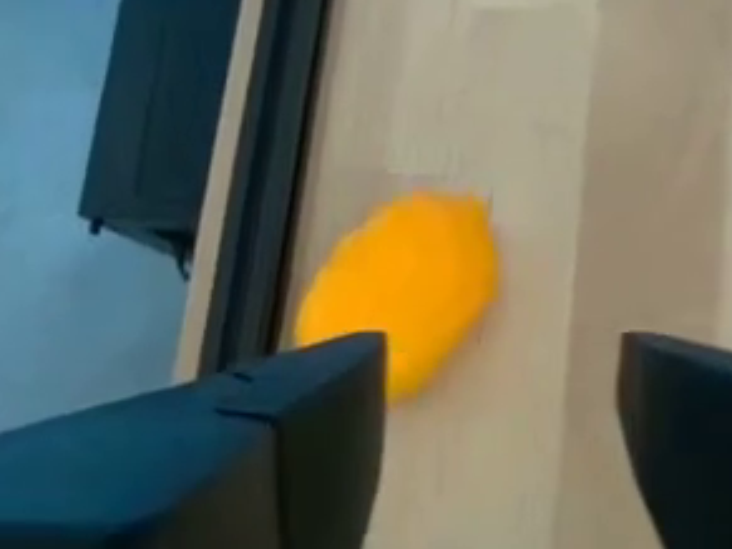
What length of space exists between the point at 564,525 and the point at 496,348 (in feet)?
0.20

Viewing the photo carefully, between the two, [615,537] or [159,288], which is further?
[159,288]

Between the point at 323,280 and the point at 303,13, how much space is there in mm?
111

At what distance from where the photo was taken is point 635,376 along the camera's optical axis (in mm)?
100

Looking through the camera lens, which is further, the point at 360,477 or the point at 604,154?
the point at 604,154

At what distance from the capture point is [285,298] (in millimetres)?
291

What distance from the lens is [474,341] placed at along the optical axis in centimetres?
27.5

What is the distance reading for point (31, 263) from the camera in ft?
4.11

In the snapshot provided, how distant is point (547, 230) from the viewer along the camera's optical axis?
277mm

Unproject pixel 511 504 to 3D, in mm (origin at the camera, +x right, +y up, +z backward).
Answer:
(47, -74, -263)

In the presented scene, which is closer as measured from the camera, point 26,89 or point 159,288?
point 159,288

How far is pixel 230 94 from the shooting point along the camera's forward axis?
31.0cm

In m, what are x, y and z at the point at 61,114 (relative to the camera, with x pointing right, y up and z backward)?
(-0.472, 0.251, -1.300)

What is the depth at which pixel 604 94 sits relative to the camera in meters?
0.28

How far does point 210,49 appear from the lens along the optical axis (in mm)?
720

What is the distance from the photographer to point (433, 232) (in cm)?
24.8

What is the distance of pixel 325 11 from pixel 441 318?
136mm

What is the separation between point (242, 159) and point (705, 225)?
0.16 metres

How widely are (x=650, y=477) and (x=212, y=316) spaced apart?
20.6 centimetres

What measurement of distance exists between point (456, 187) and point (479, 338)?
5.4cm

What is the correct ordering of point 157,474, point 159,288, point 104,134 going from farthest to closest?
point 159,288, point 104,134, point 157,474

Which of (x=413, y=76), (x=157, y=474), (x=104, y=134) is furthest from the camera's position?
(x=104, y=134)

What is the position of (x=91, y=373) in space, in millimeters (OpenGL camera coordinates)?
(-381, -138, -1187)
